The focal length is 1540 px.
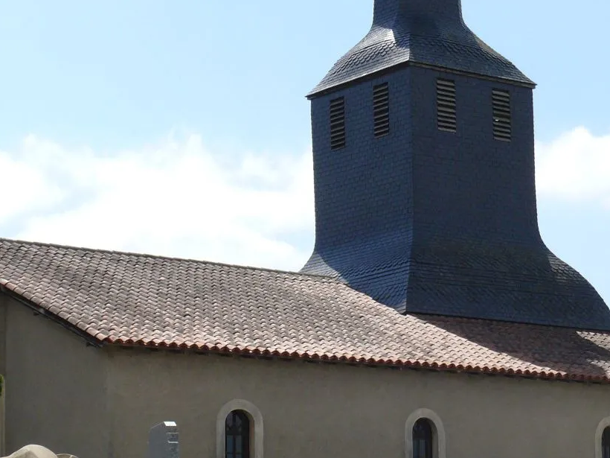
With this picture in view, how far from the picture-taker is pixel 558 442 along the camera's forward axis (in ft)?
94.5

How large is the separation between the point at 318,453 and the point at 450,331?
19.2 ft

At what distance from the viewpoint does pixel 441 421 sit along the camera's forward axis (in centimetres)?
2728

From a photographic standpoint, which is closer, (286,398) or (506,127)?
(286,398)

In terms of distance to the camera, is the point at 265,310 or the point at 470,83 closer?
the point at 265,310

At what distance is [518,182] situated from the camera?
35724mm

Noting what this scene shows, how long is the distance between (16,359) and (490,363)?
8.53 m

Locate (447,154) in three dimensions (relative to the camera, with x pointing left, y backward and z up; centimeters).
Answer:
(-320, -3455, 168)

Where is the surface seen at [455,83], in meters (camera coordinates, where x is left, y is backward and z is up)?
(-3.44, -35.10, 3.32)

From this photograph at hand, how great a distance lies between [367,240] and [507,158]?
4.06 metres

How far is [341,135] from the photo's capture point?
118 feet

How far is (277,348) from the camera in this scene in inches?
1002

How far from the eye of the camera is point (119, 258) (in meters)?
29.1

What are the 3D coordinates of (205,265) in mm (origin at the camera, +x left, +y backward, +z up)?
(1924, -30291, -713)

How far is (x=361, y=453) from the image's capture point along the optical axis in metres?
26.2

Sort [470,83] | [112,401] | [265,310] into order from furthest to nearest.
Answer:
1. [470,83]
2. [265,310]
3. [112,401]

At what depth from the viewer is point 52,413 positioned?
80.3 ft

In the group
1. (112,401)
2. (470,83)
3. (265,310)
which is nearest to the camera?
(112,401)

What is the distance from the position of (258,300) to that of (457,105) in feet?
28.6

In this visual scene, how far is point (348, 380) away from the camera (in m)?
26.3

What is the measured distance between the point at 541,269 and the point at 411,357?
343 inches

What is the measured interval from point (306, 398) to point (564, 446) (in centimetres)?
598

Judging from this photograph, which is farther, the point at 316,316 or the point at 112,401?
the point at 316,316
